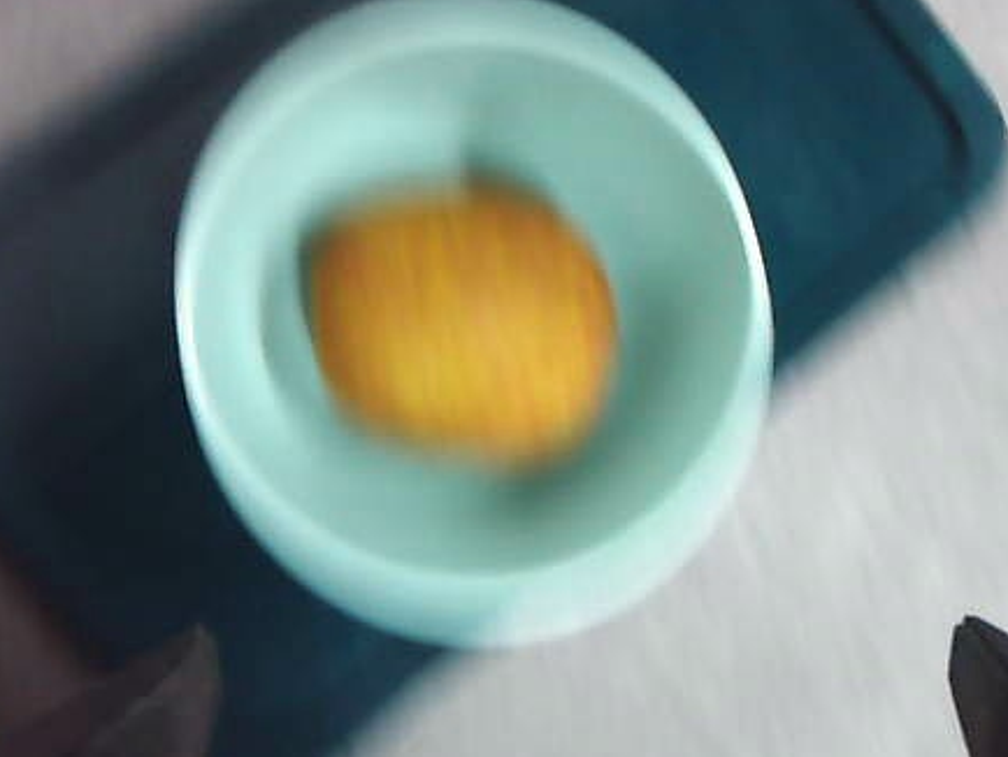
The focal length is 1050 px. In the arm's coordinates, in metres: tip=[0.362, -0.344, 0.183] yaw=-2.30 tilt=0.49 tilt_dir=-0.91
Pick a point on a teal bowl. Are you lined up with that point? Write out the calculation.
Teal bowl: at (428, 84)
Where the gripper would land: (545, 592)
Error right in the image ≈ -0.028 m
Error up in the image ≈ 0.115 m
Image right, in the arm's axes = (cos(yaw), sin(yaw)) = (cos(-2.30), sin(-2.30)) = (-0.666, -0.746)
Image up, in the arm's axes = (-sin(yaw), cos(yaw)) = (0.746, -0.666)
Move = error right × image right + error up × image up = -0.028 × (-0.666, -0.746) + 0.115 × (0.746, -0.666) = (0.104, -0.056) m
Goal = tip + move = (0.362, -0.344) + (0.104, -0.056) = (0.466, -0.400) m
Distance to move = √(0.104² + (-0.056)²) = 0.118 m
Lined up (within 0.02 m)? 0.118 ≥ 0.02, so no
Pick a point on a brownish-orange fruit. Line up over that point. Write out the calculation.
Brownish-orange fruit: at (465, 319)
Where the gripper would land: (545, 592)
Error right in the image ≈ -0.019 m
Error up in the image ≈ 0.058 m
Image right, in the arm's axes = (cos(yaw), sin(yaw)) = (cos(-2.30), sin(-2.30)) = (-0.666, -0.746)
Image up, in the arm's axes = (-sin(yaw), cos(yaw)) = (0.746, -0.666)
Move = error right × image right + error up × image up = -0.019 × (-0.666, -0.746) + 0.058 × (0.746, -0.666) = (0.056, -0.024) m
Goal = tip + move = (0.362, -0.344) + (0.056, -0.024) = (0.418, -0.368) m
Distance to move = √(0.056² + (-0.024)²) = 0.061 m
Already lined up (within 0.02 m)? 0.061 ≥ 0.02, so no
